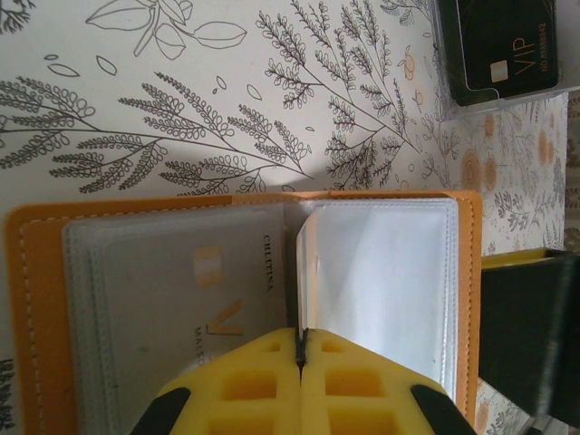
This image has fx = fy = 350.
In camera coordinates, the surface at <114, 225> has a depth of 8.3 cm.
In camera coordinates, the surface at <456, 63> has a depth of 21.5 cm.
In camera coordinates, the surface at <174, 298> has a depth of 9.0 cm.
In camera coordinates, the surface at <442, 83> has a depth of 22.3 cm.
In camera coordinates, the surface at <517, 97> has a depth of 20.9 cm.
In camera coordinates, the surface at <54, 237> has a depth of 7.8 cm.
